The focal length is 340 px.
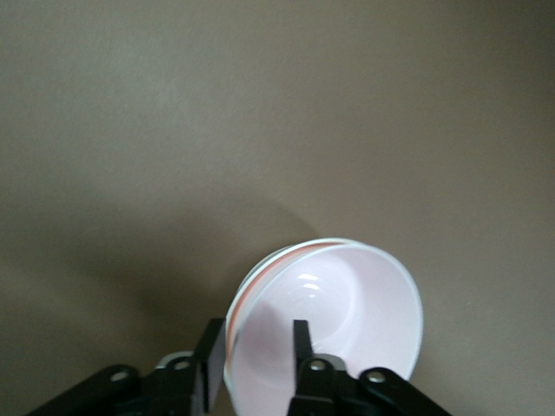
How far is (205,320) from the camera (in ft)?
0.719

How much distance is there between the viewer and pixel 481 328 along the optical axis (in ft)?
0.920

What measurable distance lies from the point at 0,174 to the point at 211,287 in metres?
0.134

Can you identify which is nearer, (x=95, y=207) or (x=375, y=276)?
(x=95, y=207)

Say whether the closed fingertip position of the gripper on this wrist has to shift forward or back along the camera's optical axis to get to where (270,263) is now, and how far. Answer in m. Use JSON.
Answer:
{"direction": "forward", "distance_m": 0.034}

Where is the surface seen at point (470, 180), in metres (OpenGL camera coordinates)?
(0.151, 0.025, -0.264)

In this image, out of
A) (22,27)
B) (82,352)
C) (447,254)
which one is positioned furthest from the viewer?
(447,254)

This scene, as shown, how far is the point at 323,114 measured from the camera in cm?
22.8

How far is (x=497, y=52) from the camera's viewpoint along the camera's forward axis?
0.260 metres

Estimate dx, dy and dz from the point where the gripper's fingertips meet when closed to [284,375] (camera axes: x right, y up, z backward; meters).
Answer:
(0.013, -0.048, -0.061)

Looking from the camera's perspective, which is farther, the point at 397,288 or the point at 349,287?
the point at 349,287

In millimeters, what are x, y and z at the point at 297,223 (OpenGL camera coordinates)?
(11, -8, -230)

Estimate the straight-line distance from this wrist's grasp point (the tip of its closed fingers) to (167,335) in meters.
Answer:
0.080

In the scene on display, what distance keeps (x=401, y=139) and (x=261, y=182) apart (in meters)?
0.109

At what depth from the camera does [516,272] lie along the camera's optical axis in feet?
0.934

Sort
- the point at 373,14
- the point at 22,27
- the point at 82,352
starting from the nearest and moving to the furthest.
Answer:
the point at 22,27 < the point at 82,352 < the point at 373,14

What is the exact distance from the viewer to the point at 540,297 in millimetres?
295

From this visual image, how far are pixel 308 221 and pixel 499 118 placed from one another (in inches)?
7.07

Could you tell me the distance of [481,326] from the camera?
0.919 feet

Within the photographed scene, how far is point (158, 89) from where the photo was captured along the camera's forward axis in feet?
0.655

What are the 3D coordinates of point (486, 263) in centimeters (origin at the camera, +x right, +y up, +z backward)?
(17.1, -4.2, -27.6)

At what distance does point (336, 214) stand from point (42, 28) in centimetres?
20.5

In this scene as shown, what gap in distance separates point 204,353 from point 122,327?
0.104 meters

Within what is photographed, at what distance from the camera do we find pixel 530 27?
0.265m

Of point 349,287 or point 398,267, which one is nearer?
point 398,267

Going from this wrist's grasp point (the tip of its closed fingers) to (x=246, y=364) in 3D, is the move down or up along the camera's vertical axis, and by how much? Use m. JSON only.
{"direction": "down", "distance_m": 0.036}

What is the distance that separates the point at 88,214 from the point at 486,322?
1.027ft
